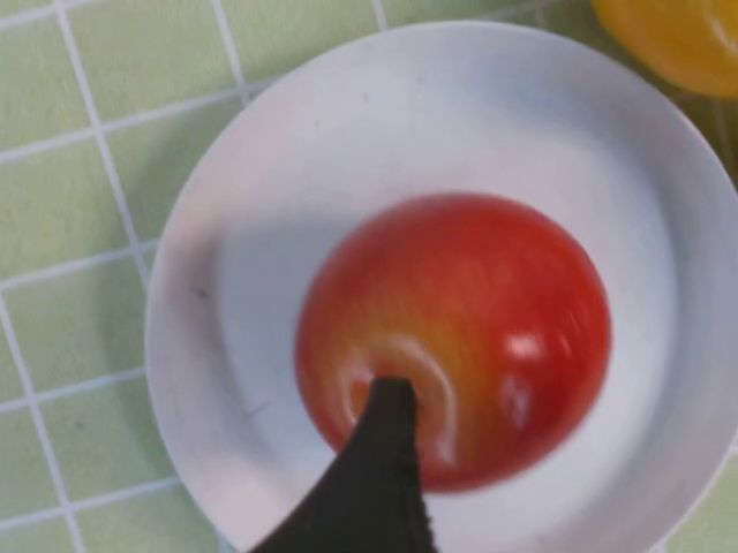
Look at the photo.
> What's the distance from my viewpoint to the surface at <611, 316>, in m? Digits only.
0.226
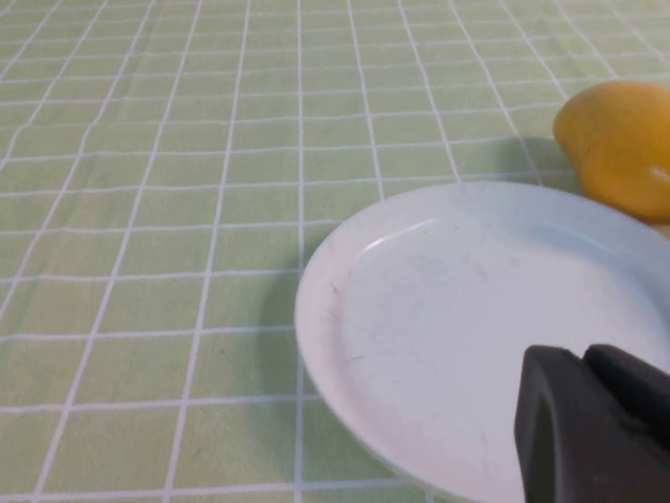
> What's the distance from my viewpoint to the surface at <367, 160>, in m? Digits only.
0.401
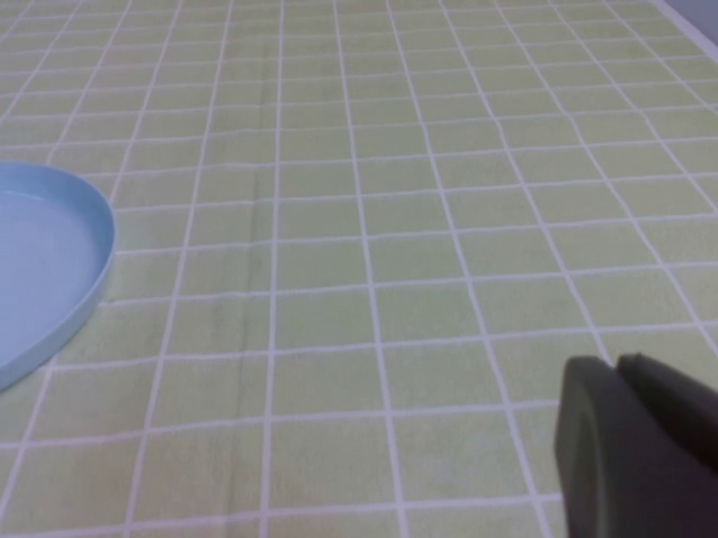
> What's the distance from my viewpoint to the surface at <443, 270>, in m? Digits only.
0.363
